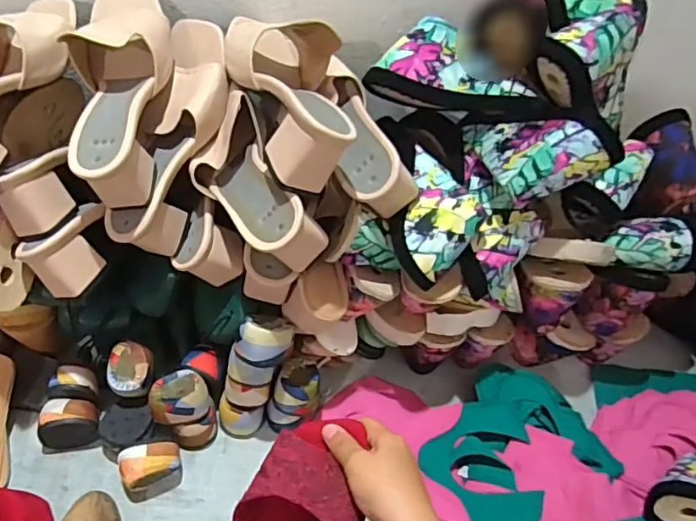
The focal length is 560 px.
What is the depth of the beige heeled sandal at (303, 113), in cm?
51.5
